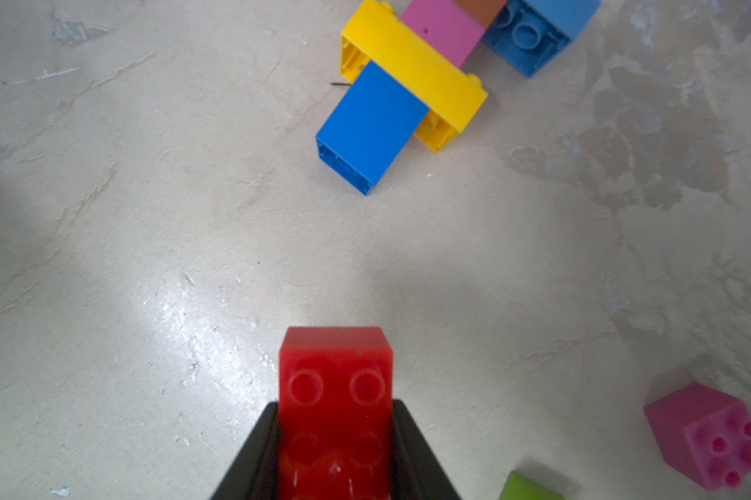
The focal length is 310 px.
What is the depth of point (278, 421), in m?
0.086
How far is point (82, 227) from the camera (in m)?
0.158
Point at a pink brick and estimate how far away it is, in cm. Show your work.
Pixel: (442, 23)
Edge pixels: (427, 42), (458, 6)
Size in the image = sqrt((458 - 427)^2 + (42 - 6)^2) = 48 px
Actual size ≈ 1.9 cm
Depth = focal length * actual size / size in the image = 310 * 1.9 / 48 = 12.3 cm
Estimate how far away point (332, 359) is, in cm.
8.6
